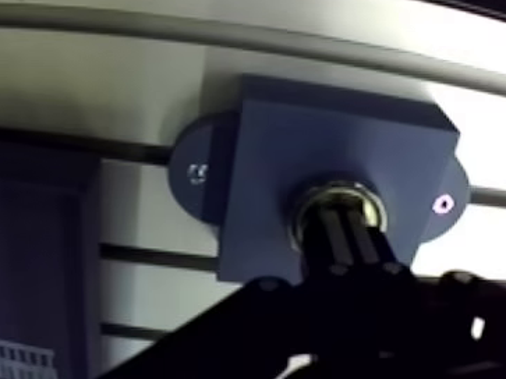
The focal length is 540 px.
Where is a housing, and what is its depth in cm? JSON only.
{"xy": [278, 142], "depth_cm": 17.2}
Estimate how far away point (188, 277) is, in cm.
23.4
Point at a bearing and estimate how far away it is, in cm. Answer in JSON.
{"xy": [336, 188], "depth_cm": 17.5}
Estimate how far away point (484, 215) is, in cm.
21.9
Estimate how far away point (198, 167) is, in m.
0.194
